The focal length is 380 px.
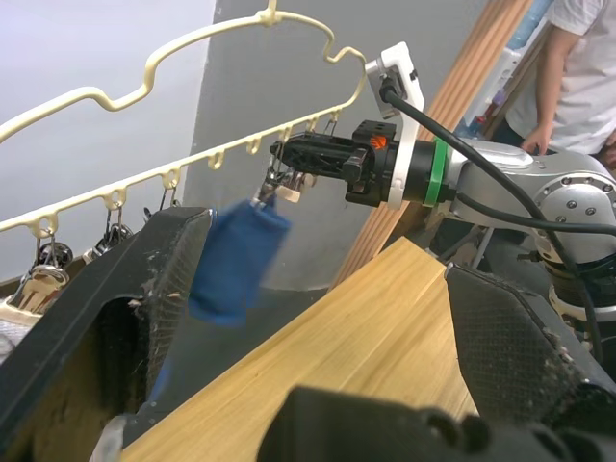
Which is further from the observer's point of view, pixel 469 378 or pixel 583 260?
pixel 583 260

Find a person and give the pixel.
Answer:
(577, 67)

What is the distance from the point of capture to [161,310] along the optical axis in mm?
67

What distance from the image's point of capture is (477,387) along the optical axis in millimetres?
86

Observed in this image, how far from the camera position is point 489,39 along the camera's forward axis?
0.495 meters

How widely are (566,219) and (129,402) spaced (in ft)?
0.871

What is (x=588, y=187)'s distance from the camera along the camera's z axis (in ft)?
0.756

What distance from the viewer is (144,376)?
2.70 inches

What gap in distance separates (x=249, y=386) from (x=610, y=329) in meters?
0.349

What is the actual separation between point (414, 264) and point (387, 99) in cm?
46.9

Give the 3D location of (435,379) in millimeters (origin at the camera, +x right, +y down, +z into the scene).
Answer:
(160, 183, 465)

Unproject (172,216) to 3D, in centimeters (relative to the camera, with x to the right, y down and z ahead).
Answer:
(-3.0, -0.4, 8.4)

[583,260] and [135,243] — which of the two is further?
[583,260]

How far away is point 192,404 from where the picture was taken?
409 millimetres

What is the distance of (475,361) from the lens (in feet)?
0.287

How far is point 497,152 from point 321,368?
1.068 ft

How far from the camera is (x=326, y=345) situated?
49.6 centimetres

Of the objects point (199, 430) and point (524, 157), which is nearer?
point (524, 157)
